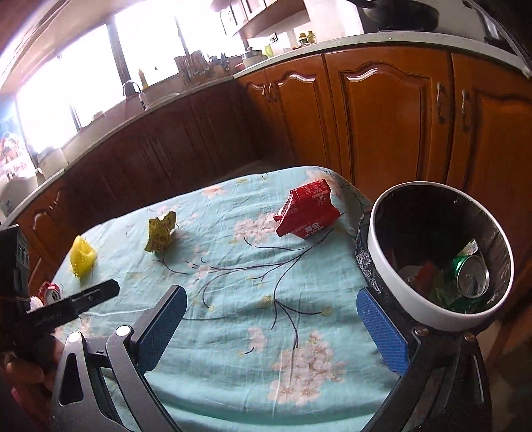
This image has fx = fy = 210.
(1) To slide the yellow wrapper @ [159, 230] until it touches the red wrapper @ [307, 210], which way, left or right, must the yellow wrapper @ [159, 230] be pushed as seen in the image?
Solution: right
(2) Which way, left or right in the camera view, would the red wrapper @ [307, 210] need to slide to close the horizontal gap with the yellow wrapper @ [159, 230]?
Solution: left
